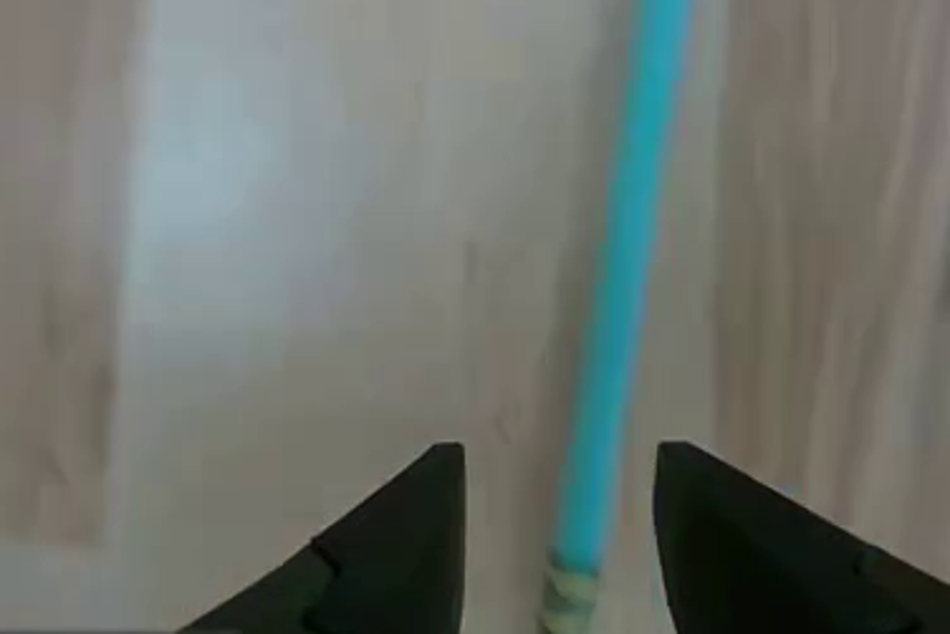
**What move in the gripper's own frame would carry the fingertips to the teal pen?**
You'd move 0.005m to the right, 0.010m down and 0.016m forward.

